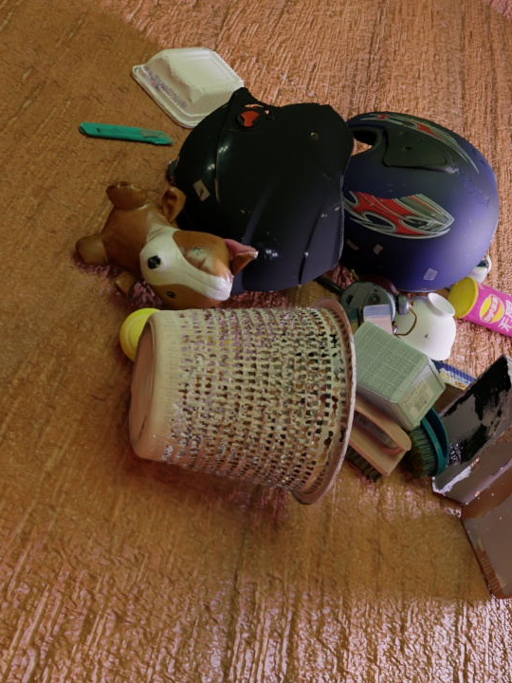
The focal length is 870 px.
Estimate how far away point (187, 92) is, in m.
1.37
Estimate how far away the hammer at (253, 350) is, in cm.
112.4
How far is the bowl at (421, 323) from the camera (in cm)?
133.2
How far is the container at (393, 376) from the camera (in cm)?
109.7
